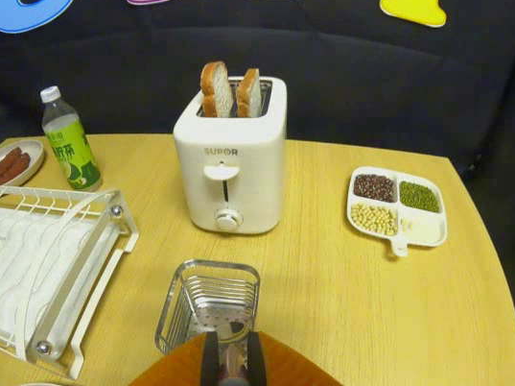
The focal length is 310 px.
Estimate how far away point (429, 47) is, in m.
0.458
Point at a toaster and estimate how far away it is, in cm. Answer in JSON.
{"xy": [230, 147], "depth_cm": 29.8}
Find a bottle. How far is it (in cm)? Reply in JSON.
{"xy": [59, 121], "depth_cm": 38.1}
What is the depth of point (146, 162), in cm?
53.8
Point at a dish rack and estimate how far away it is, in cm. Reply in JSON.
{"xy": [9, 257], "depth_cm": 37.4}
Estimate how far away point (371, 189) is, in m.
0.423
